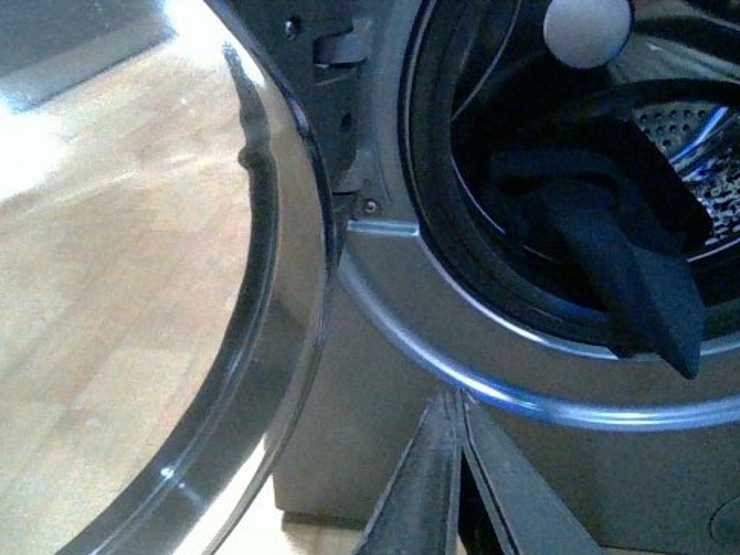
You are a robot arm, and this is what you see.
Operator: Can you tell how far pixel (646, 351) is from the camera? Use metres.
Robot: That's 0.497 m.
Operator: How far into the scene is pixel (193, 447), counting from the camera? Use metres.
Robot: Maybe 0.328 m.
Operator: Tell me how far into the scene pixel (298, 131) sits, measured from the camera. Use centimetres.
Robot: It's 23.2 cm away.
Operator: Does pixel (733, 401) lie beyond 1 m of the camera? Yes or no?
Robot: no
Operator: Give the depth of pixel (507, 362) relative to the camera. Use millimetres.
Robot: Approximately 521 mm.
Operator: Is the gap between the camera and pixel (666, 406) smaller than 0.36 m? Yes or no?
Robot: no
